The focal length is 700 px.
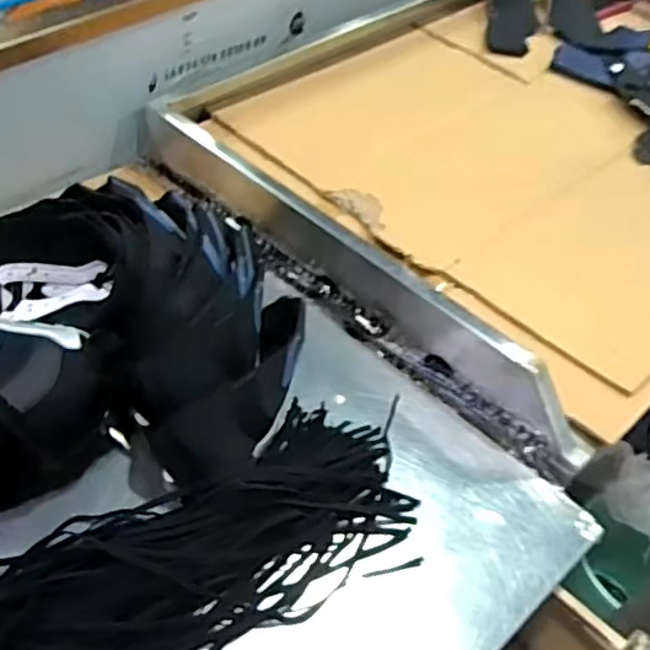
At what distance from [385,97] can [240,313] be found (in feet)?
1.959

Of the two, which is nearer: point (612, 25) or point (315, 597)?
point (315, 597)

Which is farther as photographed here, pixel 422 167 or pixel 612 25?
pixel 612 25

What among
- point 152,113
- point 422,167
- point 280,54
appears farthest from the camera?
point 280,54

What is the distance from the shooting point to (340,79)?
3.663 ft

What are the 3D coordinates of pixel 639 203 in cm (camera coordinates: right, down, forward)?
(37.8, -14.7, 97.5)

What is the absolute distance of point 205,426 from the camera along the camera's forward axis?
0.576 m

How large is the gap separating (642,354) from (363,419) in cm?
29.5

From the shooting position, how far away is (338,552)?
0.597m

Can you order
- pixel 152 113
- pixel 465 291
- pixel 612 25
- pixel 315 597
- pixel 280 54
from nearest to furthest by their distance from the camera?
1. pixel 315 597
2. pixel 465 291
3. pixel 152 113
4. pixel 280 54
5. pixel 612 25

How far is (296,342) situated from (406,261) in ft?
0.734

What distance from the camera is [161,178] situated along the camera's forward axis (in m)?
0.904

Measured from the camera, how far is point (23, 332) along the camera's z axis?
57.5cm

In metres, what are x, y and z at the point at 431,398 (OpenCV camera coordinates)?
(0.100, 0.076, 0.729)

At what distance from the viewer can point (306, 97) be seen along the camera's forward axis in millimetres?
1064

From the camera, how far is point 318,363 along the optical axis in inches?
28.78

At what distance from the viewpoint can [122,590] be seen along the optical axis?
1.655ft

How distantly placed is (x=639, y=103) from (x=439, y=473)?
690mm

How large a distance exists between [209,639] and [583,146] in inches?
32.84

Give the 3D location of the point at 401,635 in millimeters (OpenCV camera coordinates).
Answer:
(57, 249, 564)

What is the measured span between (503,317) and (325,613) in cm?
37.9

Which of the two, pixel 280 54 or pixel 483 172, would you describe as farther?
pixel 280 54

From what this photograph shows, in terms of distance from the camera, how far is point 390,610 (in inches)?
22.71
